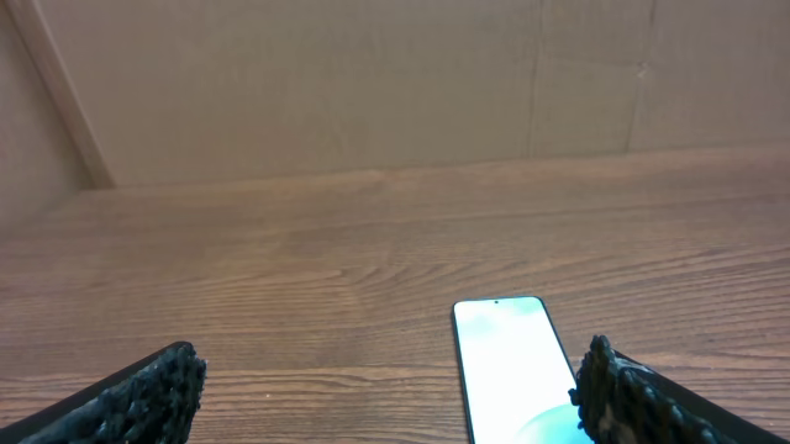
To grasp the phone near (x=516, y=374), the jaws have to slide right.
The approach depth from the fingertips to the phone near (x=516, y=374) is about 13 centimeters.
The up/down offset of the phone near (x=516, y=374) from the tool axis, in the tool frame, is 14 centimeters down.
